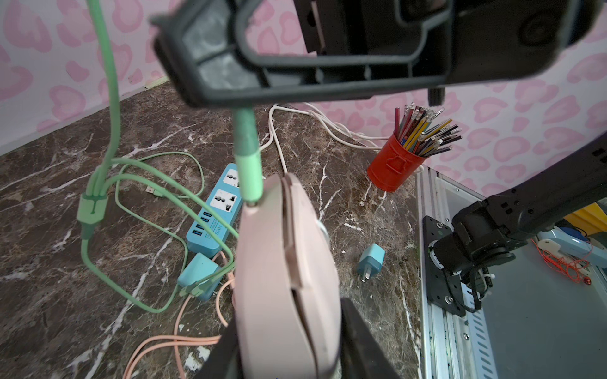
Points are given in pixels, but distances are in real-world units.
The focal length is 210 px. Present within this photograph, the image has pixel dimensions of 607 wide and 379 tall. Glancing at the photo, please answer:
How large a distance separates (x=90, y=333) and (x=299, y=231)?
0.320m

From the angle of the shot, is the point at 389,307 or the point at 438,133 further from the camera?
the point at 438,133

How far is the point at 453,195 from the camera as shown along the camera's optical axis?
2.024 ft

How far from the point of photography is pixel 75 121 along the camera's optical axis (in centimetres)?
39.1

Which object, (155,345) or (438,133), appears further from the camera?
(438,133)

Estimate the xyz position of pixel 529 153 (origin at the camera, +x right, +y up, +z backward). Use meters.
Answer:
(0.609, 0.086, -0.555)

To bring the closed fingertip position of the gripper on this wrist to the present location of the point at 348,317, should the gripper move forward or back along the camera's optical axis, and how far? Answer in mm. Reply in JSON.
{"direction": "back", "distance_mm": 22}

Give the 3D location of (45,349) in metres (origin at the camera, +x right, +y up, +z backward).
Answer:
(-0.262, -0.157, -0.221)

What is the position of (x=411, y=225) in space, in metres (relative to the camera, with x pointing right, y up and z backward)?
(0.268, -0.082, -0.494)

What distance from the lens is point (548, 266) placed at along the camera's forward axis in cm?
55.1

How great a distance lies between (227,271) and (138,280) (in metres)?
0.112

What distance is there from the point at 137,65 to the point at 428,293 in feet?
2.524

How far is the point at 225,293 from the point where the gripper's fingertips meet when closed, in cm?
24.6

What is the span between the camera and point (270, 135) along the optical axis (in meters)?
0.530

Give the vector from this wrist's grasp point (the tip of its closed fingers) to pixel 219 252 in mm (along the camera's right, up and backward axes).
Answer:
(-117, -40, -224)

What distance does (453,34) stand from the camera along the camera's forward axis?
0.216 ft

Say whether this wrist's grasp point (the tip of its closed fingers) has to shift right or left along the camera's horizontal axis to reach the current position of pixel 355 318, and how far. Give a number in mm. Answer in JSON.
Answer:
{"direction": "right", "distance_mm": 20}

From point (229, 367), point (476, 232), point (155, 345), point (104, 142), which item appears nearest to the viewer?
point (229, 367)

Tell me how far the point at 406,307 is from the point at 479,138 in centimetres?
49.4

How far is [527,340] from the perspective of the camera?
400 millimetres

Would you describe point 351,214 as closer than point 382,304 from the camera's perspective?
No

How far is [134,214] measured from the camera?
12.77 inches

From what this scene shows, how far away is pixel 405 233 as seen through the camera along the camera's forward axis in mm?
475

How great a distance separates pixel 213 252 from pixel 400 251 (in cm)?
36.3

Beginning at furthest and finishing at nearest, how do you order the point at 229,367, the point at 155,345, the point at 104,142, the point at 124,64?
the point at 124,64 > the point at 104,142 > the point at 155,345 > the point at 229,367

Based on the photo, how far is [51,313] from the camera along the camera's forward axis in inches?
9.33

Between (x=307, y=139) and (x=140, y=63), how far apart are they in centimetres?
42.9
